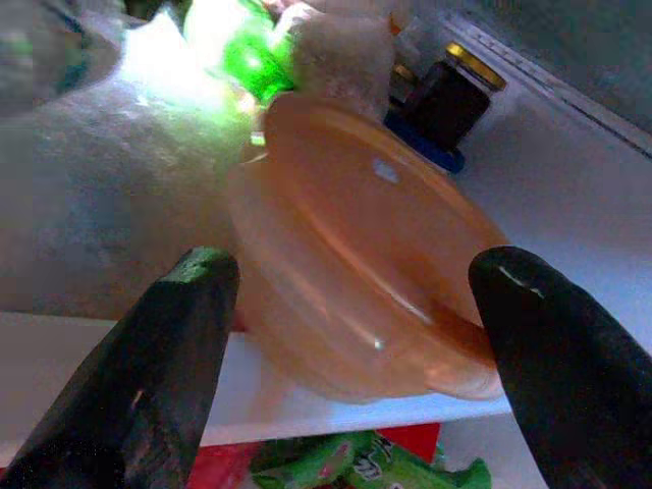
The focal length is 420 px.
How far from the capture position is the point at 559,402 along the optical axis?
2.71 inches

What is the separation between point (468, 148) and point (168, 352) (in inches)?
18.26

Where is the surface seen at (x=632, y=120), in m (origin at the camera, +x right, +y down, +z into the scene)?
(0.256, -0.100, 0.343)

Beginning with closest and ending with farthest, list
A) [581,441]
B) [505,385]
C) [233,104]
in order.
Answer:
[581,441], [505,385], [233,104]

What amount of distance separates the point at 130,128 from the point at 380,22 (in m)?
0.224

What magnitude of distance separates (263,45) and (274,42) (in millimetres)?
10

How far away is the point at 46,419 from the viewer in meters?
0.056

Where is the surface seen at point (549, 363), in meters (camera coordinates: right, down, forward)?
(0.039, 0.021, 0.071)

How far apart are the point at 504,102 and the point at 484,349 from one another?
431mm

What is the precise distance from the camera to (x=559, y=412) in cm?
6.9

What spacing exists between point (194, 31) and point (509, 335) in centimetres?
33.6

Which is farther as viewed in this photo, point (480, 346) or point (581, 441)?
point (480, 346)

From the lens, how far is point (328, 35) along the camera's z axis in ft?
1.043

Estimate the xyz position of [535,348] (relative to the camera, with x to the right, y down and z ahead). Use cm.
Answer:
(3.8, 2.0, 7.6)

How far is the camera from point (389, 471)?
273 millimetres

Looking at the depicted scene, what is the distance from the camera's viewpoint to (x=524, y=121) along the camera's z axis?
1.389 feet

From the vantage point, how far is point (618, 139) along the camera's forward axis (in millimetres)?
346

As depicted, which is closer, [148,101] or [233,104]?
[148,101]

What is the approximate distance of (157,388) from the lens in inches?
2.31

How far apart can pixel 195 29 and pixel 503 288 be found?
32.8 centimetres

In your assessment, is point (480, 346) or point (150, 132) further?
point (150, 132)

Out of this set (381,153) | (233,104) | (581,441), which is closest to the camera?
(581,441)

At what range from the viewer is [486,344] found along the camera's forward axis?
0.312 feet
